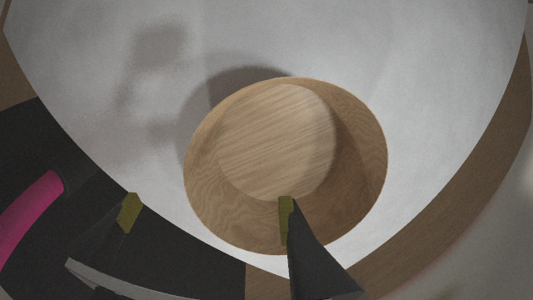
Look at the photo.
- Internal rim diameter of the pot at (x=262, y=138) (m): 0.18
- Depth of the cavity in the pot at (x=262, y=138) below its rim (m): 0.08
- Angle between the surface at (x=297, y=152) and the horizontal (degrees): 0
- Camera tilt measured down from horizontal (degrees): 66
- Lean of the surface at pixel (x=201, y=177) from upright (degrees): 8
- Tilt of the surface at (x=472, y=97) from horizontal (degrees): 0
